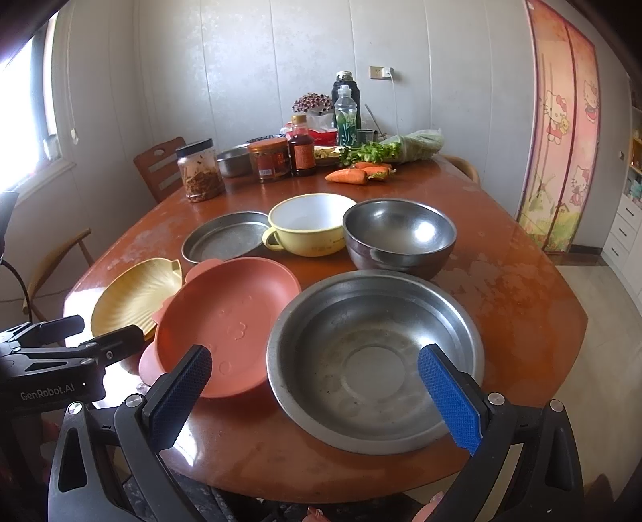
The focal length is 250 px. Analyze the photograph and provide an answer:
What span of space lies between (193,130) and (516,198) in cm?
208.4

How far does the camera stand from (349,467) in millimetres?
124

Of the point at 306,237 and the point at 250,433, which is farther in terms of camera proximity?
the point at 306,237

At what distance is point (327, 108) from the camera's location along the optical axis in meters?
0.94

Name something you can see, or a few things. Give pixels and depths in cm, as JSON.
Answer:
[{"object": "big steel bowl", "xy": [372, 357], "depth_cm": 18.7}]

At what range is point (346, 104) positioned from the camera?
2.009ft

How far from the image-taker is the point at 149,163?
3.095ft

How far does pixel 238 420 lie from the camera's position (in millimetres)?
154

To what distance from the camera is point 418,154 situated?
0.60 meters

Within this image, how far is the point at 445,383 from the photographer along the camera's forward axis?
8.0 centimetres

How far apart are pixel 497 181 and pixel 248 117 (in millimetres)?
1517

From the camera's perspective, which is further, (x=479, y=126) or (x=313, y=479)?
(x=479, y=126)

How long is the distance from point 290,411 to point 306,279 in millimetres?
167

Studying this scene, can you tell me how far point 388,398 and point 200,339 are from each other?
170 mm

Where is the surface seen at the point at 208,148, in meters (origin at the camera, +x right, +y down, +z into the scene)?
(-0.238, -0.278, 0.461)

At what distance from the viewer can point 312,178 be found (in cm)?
54.4

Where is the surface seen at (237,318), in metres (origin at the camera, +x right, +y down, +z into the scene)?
(-0.075, 0.041, 0.226)

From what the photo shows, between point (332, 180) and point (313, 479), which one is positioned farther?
point (332, 180)
